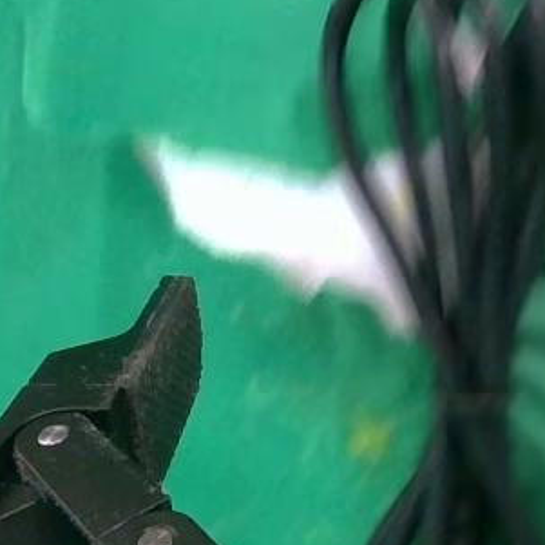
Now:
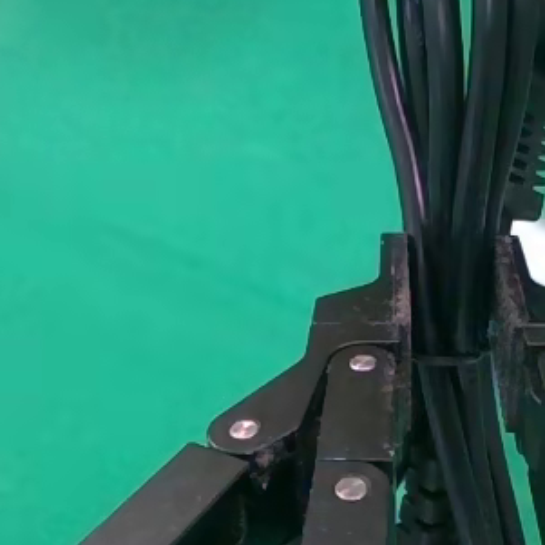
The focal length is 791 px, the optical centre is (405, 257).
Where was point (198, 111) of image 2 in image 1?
out of view
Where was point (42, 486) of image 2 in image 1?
out of view
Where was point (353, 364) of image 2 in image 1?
on the gripper
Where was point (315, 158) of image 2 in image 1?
out of view
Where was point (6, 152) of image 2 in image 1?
out of view
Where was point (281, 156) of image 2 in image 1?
out of view
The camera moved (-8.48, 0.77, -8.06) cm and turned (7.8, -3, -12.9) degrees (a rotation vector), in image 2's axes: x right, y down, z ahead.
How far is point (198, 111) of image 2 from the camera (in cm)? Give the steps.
In image 1: out of view, so can't triangulate
Depth ≈ 37.9 cm
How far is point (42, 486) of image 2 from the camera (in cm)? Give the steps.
In image 1: out of view, so can't triangulate
Depth ≈ 37.5 cm
